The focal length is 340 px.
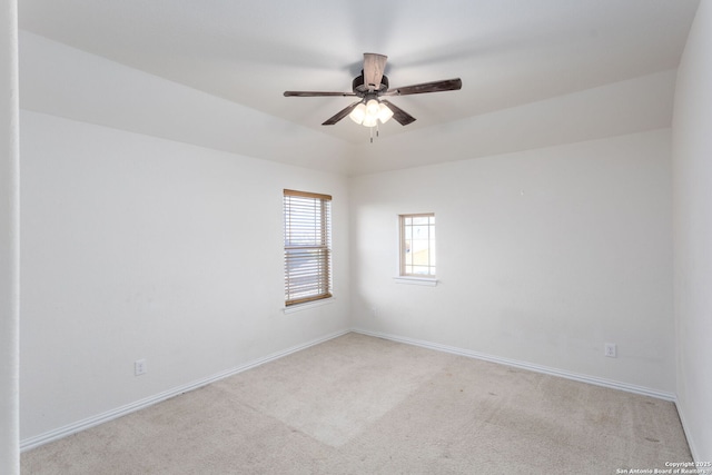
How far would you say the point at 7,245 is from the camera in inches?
21.1

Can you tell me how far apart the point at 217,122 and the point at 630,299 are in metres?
4.18

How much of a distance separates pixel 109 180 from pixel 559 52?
3.51 meters

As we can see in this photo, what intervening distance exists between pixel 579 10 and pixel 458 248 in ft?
8.74

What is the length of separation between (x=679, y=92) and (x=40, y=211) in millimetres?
4715

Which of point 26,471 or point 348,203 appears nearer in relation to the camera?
point 26,471

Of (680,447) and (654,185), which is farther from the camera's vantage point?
(654,185)

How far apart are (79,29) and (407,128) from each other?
2872 millimetres

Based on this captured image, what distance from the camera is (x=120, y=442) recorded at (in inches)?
96.7

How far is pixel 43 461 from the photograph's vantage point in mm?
2258

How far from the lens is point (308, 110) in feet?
11.0

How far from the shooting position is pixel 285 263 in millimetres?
4285

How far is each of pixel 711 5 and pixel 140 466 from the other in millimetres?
4010

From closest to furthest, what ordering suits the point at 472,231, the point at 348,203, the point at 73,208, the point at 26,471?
the point at 26,471 < the point at 73,208 < the point at 472,231 < the point at 348,203

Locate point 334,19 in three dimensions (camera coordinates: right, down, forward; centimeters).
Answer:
(-12, -125, 197)

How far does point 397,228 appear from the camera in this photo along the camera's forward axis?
4.70 m

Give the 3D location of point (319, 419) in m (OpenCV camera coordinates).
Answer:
(-0.29, 1.45, 2.72)

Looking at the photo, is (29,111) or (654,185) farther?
(654,185)

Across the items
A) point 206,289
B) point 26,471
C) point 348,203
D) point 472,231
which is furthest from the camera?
point 348,203

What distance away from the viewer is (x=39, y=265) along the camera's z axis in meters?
2.45

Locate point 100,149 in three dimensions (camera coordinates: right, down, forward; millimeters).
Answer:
(-2047, -705, 2746)

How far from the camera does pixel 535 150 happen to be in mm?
3623

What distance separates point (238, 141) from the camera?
3.56m
